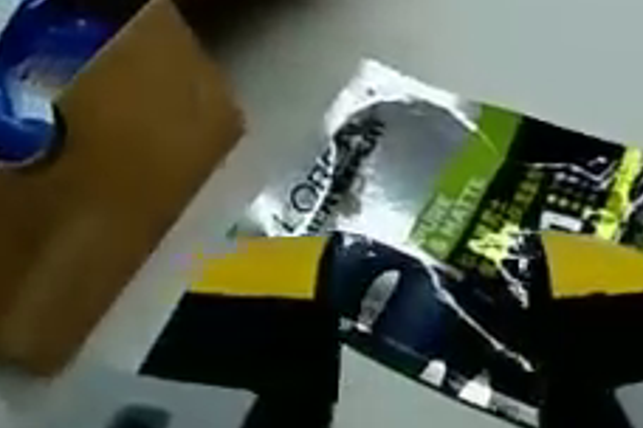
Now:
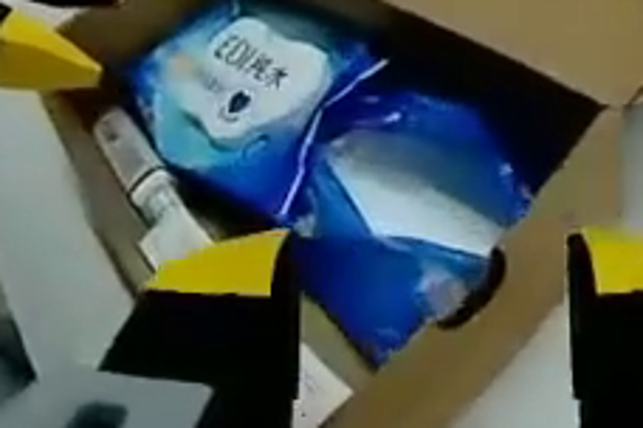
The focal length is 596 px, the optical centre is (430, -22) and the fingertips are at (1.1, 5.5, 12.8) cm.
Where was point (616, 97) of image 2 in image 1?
out of view
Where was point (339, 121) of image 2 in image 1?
[22, 48]
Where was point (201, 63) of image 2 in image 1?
out of view
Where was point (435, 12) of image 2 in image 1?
out of view
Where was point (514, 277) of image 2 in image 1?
[86, 139]
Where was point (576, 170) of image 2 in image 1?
[130, 45]
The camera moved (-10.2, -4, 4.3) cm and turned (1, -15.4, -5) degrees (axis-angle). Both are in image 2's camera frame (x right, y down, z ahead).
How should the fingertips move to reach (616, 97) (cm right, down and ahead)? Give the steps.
Same point in image 1: out of view, so can't triangulate
Depth ≈ 19.3 cm
Right of the camera ≈ 6.3 cm
Down from the camera ≈ 4.1 cm
Offset = (right, down, depth) - fingertips = (6.3, 4.1, 19.3) - (1.1, 5.5, 12.8) = (5.2, -1.4, 6.5) cm
Between the fingers? no
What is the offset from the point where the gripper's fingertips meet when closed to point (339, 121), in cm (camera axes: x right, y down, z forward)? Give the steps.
Same point in image 1: (22, 48)
Lens distortion: too large to triangulate
Depth ≈ 25.9 cm
Right of the camera ≈ -4.1 cm
Down from the camera ≈ 6.4 cm
Offset = (right, down, depth) - fingertips = (-4.1, 6.4, 25.9) - (1.1, 5.5, 12.8) = (-5.2, 0.9, 13.1) cm
Between the fingers? no
